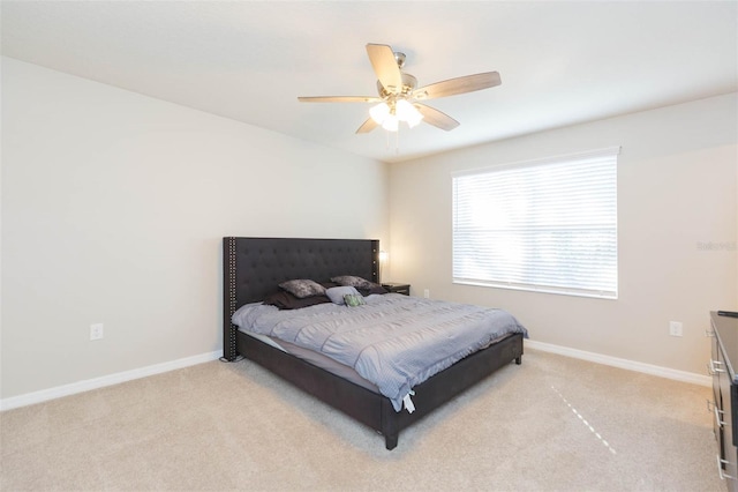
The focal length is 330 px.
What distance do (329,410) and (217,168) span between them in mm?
2619

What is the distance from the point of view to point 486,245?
436cm

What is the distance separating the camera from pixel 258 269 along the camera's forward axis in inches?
143

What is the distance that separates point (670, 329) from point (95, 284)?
16.8 ft

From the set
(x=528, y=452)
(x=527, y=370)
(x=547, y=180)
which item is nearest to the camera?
(x=528, y=452)

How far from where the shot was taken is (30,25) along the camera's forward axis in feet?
6.82

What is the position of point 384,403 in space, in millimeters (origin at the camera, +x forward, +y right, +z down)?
(1982, 93, 939)

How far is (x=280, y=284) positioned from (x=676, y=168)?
13.2 ft

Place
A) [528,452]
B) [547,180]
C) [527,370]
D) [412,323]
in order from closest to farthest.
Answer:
1. [528,452]
2. [412,323]
3. [527,370]
4. [547,180]

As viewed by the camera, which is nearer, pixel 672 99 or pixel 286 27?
pixel 286 27

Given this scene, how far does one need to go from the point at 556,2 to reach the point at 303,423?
117 inches

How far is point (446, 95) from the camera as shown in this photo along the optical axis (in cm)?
214

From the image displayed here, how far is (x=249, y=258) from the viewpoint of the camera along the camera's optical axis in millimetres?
3562

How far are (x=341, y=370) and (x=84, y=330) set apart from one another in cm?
221

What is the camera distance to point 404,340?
2326mm

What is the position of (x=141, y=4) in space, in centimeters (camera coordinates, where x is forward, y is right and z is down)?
(187, -128, -136)

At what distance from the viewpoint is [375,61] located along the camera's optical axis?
6.01 feet

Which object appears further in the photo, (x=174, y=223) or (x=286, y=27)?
(x=174, y=223)

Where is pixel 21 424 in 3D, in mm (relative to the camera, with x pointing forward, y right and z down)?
(2223, -2325, 1191)

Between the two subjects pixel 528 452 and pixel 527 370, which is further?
pixel 527 370

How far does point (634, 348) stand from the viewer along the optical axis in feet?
10.7

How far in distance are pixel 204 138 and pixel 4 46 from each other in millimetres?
1410

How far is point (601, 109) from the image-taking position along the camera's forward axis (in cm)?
318
